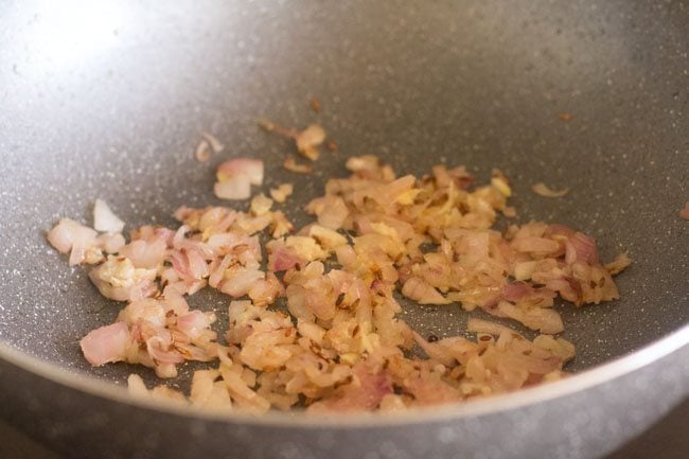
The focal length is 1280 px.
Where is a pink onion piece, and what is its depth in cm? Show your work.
Pixel: (106, 343)
Endpoints: (84, 356), (128, 332)
Span in the image = √((128 − 84)² + (356 − 332)²) = 50 px
Actual span ≈ 1.5 cm
Depth = focal length × actual span ÷ span in the image = 1280 × 1.5 ÷ 50 = 38.4 cm
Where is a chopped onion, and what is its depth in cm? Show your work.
Pixel: (242, 170)
Endpoints: (217, 170), (262, 171)
Span in the image = √((262 − 217)² + (171 − 170)²) = 45 px
Actual span ≈ 1.5 cm
Depth = focal length × actual span ÷ span in the image = 1280 × 1.5 ÷ 45 = 42.7 cm
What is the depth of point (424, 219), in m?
0.415
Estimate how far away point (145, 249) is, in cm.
40.4
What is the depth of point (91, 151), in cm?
42.5
